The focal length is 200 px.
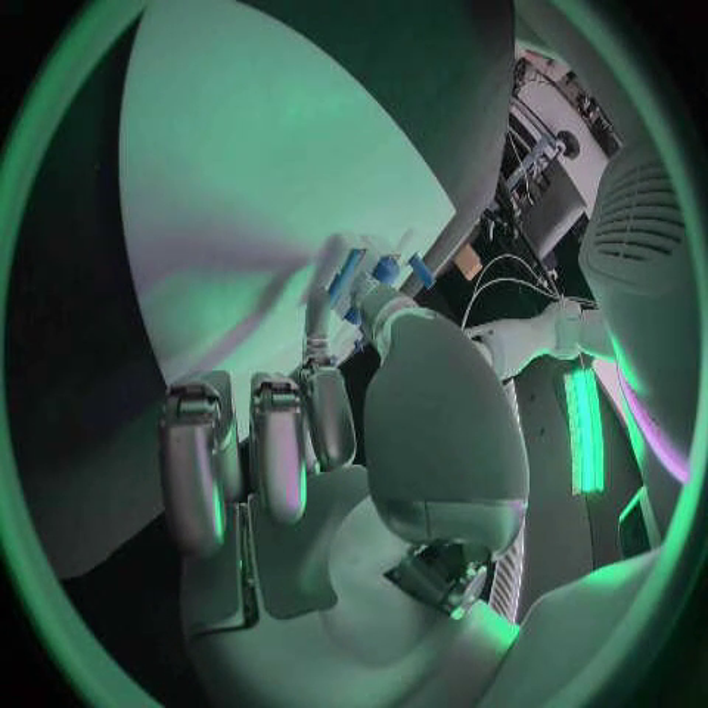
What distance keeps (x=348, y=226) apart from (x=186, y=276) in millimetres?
101

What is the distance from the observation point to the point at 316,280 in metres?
0.147

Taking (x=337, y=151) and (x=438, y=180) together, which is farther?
(x=438, y=180)

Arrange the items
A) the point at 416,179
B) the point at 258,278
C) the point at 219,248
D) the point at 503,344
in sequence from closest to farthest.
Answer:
1. the point at 219,248
2. the point at 258,278
3. the point at 416,179
4. the point at 503,344

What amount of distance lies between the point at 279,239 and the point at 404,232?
0.157 metres

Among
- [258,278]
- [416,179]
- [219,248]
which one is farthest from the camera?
[416,179]

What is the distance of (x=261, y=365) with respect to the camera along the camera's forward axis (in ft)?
0.578

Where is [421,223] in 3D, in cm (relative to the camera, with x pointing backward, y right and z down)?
(-21.4, 8.6, -12.7)

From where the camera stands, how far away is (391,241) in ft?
0.625

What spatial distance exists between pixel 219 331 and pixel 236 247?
0.152 feet

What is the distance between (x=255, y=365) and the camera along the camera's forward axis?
0.168 metres

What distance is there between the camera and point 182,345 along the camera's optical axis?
83 millimetres

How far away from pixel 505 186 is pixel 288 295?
2.658ft

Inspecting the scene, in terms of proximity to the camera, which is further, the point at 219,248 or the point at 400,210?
the point at 400,210

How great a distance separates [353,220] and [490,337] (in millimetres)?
396

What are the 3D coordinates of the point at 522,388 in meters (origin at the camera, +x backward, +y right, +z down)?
(-2.071, 2.316, 0.377)

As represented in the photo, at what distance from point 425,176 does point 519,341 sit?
39.5 cm

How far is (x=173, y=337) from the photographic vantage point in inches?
2.95

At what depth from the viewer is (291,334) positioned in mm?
180

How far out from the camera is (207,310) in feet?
0.277

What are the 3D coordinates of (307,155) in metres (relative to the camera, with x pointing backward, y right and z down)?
(-0.066, -0.018, -0.066)

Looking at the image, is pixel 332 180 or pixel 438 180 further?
pixel 438 180

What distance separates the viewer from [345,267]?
12.6cm
